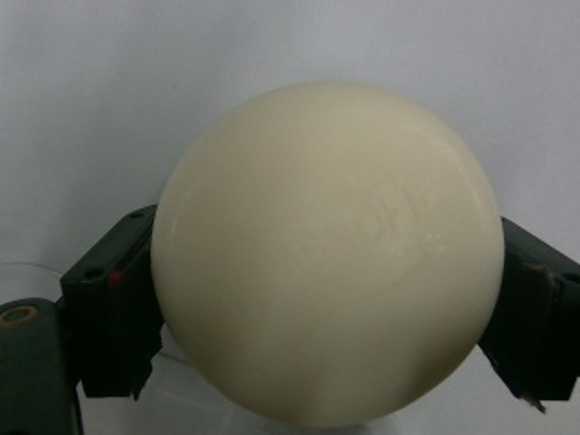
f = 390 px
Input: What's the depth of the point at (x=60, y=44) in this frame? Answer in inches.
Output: 3.9 inches
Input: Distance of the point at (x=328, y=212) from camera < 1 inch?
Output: no
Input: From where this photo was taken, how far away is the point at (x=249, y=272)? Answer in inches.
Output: 2.7 inches
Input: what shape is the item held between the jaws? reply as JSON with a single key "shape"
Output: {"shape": "round"}
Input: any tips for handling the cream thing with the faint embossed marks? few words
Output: Grip both sides evenly, it may slip
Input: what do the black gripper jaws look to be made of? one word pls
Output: Plastic
